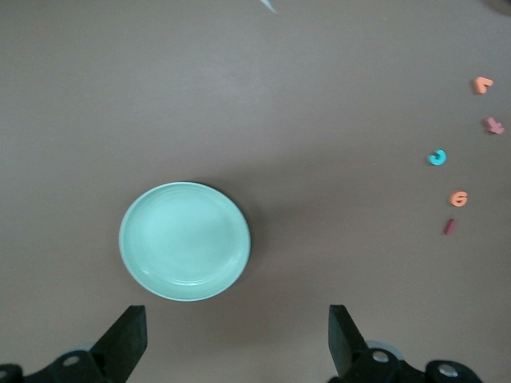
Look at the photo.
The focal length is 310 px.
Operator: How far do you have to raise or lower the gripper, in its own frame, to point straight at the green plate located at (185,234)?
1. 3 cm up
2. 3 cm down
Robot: 2
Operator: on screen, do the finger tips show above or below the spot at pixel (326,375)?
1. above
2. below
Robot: 1
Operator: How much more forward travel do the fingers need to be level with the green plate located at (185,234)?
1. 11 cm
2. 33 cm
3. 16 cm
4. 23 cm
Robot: 2
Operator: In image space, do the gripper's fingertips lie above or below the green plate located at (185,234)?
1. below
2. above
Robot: 1
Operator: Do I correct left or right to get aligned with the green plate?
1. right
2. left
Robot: 2
